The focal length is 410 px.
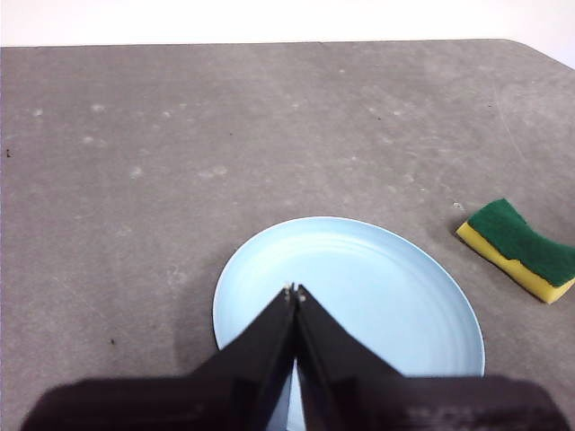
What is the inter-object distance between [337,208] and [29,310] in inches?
11.15

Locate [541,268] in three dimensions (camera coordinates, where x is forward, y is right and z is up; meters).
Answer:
(0.365, 0.219, -0.047)

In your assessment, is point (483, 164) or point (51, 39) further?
point (51, 39)

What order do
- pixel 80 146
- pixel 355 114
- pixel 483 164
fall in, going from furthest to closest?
pixel 355 114 > pixel 483 164 > pixel 80 146

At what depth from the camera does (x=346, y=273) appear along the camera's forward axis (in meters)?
0.36

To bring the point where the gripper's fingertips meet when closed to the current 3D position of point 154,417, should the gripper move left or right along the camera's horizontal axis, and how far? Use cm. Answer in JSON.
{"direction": "left", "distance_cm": 1.8}

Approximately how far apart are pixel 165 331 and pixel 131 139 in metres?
0.26

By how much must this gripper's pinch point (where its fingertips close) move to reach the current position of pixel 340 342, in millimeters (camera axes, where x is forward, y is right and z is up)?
(-41, 10, -1)

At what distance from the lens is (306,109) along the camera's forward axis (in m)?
0.58

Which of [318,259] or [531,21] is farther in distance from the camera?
[531,21]

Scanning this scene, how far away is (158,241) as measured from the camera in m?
0.36

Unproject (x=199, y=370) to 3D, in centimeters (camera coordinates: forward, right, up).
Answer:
(8.1, -1.9, -3.1)

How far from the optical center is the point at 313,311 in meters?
0.11

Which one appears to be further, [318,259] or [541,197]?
[541,197]

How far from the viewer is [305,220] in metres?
0.37

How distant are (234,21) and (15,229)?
19.93 inches

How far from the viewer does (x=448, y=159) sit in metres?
0.54

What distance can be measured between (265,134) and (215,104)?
0.301 feet

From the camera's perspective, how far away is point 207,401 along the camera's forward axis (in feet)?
0.17

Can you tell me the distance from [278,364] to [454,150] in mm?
535

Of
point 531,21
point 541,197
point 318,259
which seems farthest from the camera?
point 531,21

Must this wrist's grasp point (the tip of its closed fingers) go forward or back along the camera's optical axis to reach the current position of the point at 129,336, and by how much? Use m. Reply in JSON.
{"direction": "forward", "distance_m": 0.157}

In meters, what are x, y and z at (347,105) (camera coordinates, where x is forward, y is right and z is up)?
(0.615, 0.079, 0.167)

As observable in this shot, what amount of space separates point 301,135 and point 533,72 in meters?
0.62

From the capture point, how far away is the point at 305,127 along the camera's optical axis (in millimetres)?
546

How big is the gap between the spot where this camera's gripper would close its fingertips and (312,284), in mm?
214

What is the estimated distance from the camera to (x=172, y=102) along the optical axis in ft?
1.77
